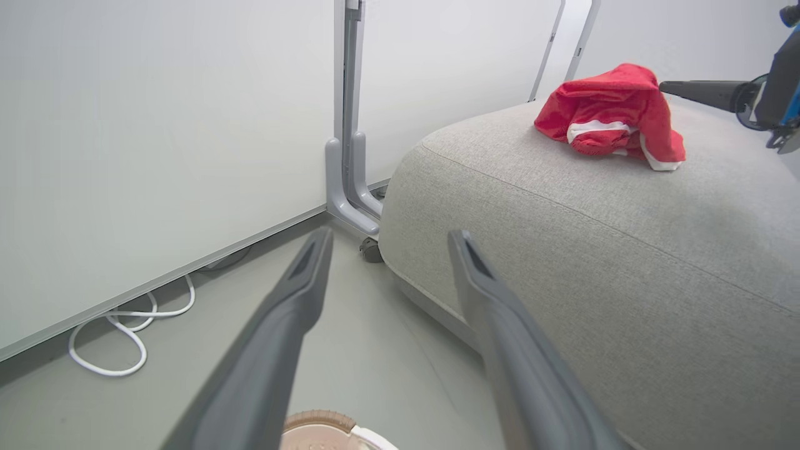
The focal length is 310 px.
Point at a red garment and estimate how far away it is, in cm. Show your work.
Location: (604, 114)
Edges: (606, 153), (626, 64)
Span in the image = √((626 − 606)² + (153 − 64)²) = 91 px
Real span ≈ 10.9 cm
Distance = focal length × real span ÷ span in the image = 310 × 10.9 ÷ 91 = 37.1 cm
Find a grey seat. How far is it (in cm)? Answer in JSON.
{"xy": [645, 257], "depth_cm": 28.7}
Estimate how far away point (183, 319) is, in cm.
53.5
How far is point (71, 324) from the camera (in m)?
0.429
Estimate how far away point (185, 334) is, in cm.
51.3
